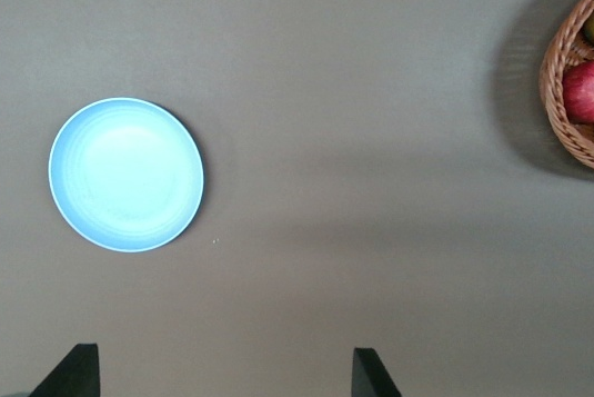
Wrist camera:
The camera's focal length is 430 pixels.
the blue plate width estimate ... 7.8 in
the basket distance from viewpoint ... 18.6 in
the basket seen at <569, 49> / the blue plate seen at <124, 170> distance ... 21.3 in
